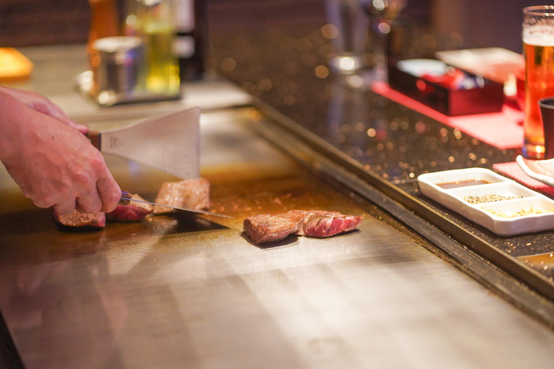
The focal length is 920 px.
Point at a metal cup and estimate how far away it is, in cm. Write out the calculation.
Pixel: (117, 68)
Edge pixels: (109, 104), (124, 36)
Size in the image = √((124 − 109)² + (104 − 36)²) = 70 px
Actual size ≈ 10.8 cm
Distance = focal length × actual size ÷ size in the image = 920 × 10.8 ÷ 70 = 141.9 cm
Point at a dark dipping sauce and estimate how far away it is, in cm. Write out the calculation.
Pixel: (462, 184)
Edge pixels: (437, 185), (490, 181)
Size in the image = √((490 − 437)² + (185 − 181)²) = 53 px
Actual size ≈ 5.8 cm
Distance = focal length × actual size ÷ size in the image = 920 × 5.8 ÷ 53 = 100.7 cm
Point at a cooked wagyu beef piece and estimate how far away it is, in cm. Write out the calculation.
Pixel: (299, 225)
Edge pixels: (245, 229), (361, 220)
Size in the image = √((361 − 245)² + (229 − 220)²) = 116 px
Actual size ≈ 11.8 cm
Distance = focal length × actual size ÷ size in the image = 920 × 11.8 ÷ 116 = 93.6 cm
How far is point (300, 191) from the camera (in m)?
1.075
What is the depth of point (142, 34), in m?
1.417
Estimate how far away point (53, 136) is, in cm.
88.9
